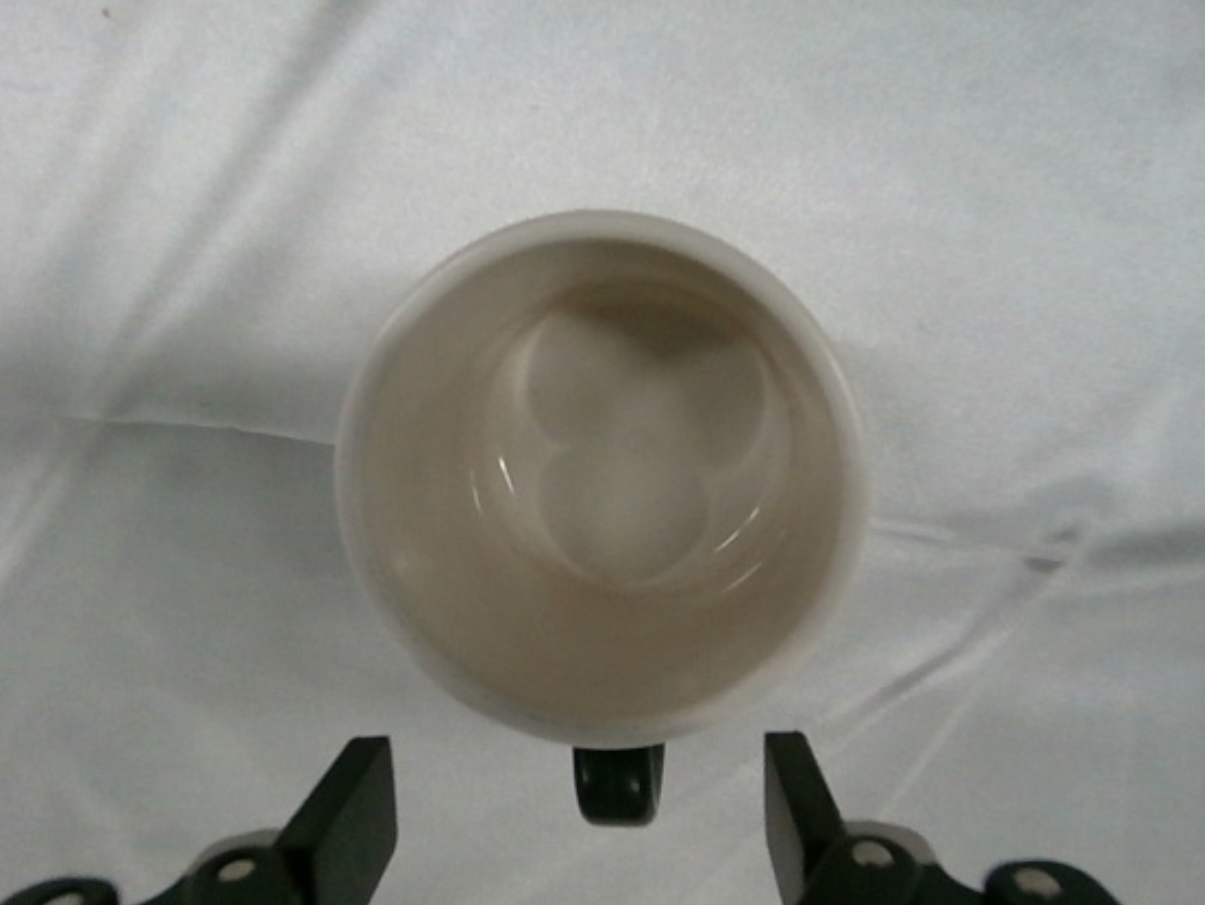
The cup is the destination. Which way should the cloth seen at (1025, 157) be pushed: left or right?
left
Compared with 5 centimetres, is the cup wider? Return a boolean.
true
Relative to the photo, should the cloth seen at (1025, 157) be pushed down or up so it arrives at the cup?
down
